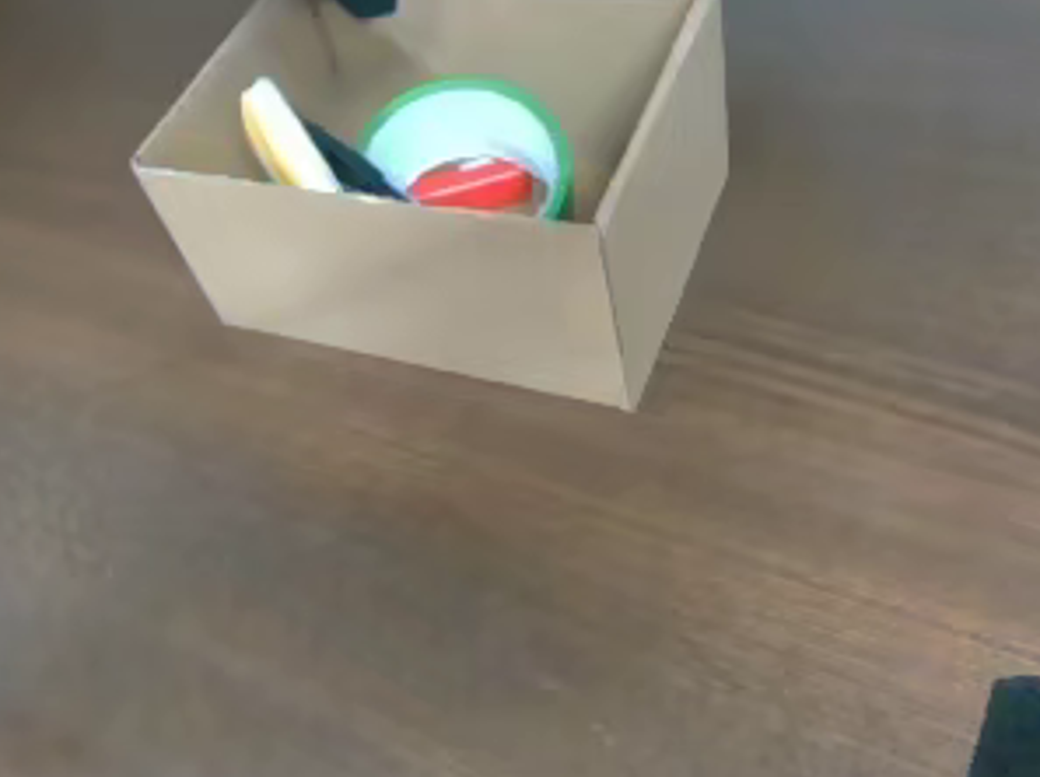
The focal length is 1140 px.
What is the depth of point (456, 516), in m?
0.417
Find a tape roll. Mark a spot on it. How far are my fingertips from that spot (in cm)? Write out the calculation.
Where the fingertips would meet: pixel (435, 724), depth ≈ 9.5 cm
Tape roll: pixel (467, 117), depth ≈ 47.0 cm
Ahead = object depth - fingertip depth = 47.0 - 9.5 = 37.5 cm
Right of the fingertips ≈ 1.2 cm
Down from the fingertips ≈ -11.3 cm
Distance = √(ahead² + right² + down²) = √(37.5² + 1.2² + (-11.3)²) = 39.2 cm
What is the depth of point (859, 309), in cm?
43.6
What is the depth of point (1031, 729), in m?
0.086
